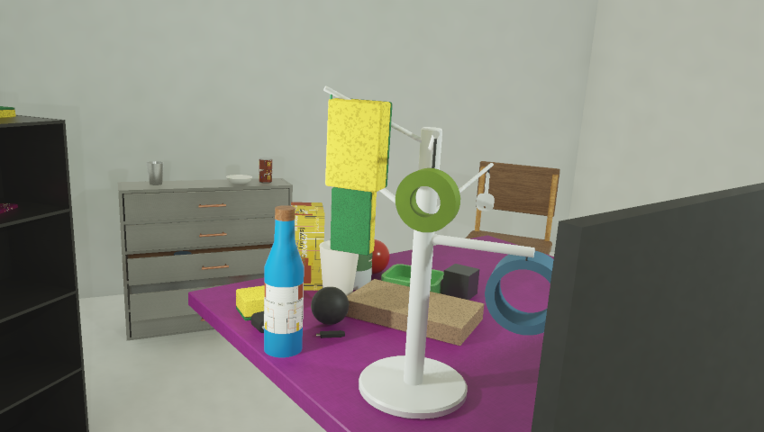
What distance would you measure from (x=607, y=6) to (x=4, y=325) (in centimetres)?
399.6

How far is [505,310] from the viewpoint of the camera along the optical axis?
767 mm

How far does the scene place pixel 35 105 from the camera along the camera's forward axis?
284.4 centimetres

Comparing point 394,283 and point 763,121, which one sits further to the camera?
point 763,121

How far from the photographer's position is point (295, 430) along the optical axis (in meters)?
2.098

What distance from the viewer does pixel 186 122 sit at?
3157mm

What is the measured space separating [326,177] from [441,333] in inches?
15.54

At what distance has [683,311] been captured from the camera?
0.565 metres

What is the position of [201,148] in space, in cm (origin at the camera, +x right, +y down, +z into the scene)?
(-101.1, -38.1, 322.1)

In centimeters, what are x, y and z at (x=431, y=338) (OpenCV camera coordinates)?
(8.4, 21.0, 98.1)

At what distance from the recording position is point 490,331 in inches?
40.23

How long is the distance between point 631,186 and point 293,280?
11.793 ft

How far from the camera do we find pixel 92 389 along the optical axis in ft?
7.511

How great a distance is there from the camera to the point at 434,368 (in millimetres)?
853

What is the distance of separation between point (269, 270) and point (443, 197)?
0.385 m

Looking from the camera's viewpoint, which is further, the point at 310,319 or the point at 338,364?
the point at 310,319

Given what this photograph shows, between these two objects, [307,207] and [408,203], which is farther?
[307,207]
